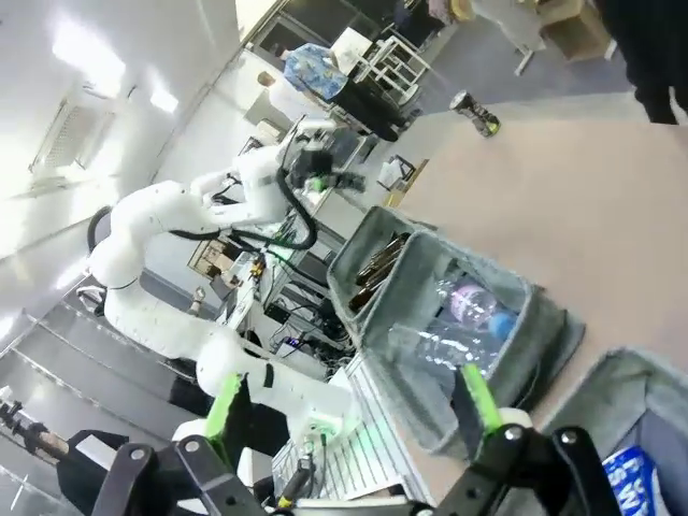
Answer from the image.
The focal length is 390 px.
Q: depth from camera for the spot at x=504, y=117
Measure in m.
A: The spot at x=504, y=117 sits about 2.522 meters away.
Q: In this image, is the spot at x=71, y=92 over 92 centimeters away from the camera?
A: Yes
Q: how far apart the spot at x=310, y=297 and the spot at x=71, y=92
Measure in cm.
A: Straight line: 220.6 centimeters.
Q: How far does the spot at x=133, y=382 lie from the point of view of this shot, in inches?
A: Approximately 147.9 inches.
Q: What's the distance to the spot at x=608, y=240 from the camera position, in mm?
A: That's 407 millimeters.
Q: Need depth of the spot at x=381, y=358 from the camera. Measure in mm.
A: It's 622 millimeters away.
